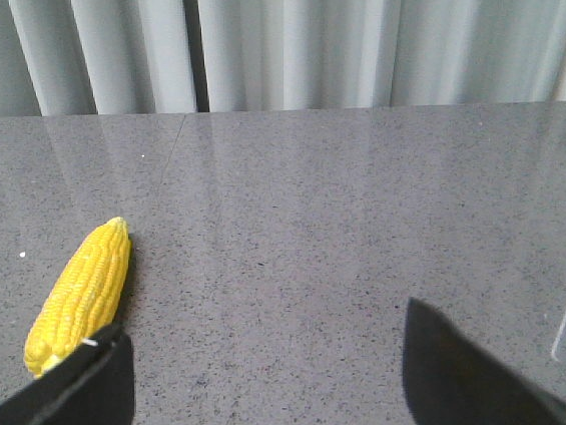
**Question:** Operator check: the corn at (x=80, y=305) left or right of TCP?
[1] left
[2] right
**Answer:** [1]

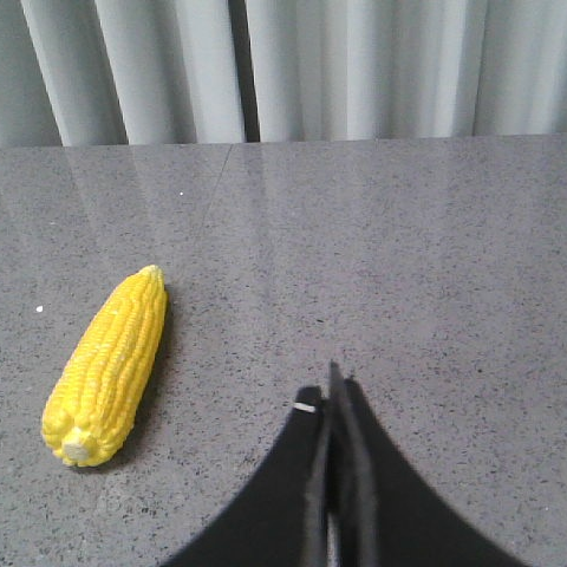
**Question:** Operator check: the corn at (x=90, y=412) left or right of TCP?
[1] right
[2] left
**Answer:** [2]

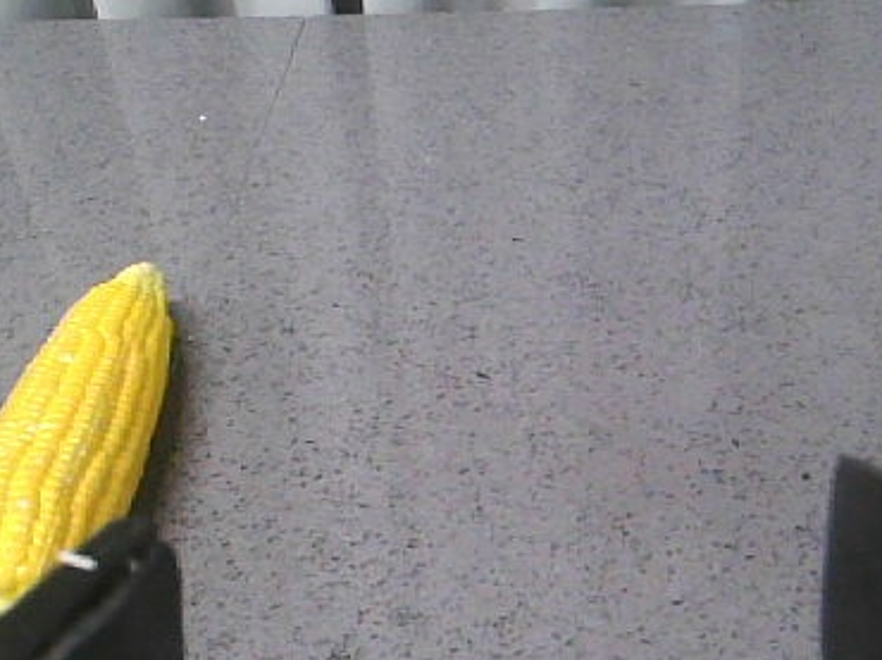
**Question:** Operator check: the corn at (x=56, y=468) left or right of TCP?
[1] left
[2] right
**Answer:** [1]

